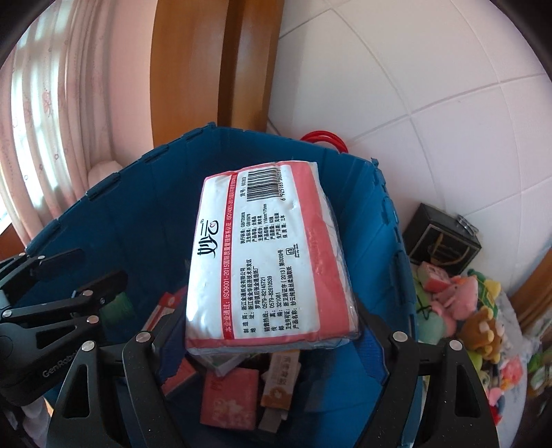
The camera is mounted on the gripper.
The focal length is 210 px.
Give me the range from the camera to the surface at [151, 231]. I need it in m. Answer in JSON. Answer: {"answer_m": 0.337}
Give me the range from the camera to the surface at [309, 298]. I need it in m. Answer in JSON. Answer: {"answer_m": 0.085}
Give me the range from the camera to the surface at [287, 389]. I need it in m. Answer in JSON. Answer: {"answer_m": 0.273}
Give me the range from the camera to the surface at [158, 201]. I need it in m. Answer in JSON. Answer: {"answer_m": 0.336}
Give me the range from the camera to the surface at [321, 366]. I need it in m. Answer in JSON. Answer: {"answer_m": 0.261}
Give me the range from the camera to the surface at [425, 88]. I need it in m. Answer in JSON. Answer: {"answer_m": 0.384}
